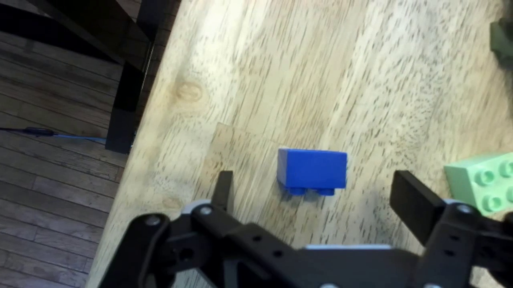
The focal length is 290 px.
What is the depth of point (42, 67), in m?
1.042
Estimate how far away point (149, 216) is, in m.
0.108
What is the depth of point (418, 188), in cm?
13.5
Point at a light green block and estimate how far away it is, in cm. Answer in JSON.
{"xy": [487, 181], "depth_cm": 16.7}
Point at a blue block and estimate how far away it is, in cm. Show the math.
Pixel: (316, 170)
Edge pixels: (311, 189), (313, 150)
Size in the image = sqrt((313 - 311)^2 + (189 - 150)^2) = 39 px
Physical size ≈ 2.0 cm
Distance from the camera = focal length * physical size / size in the image = 290 * 2.0 / 39 = 14.9 cm
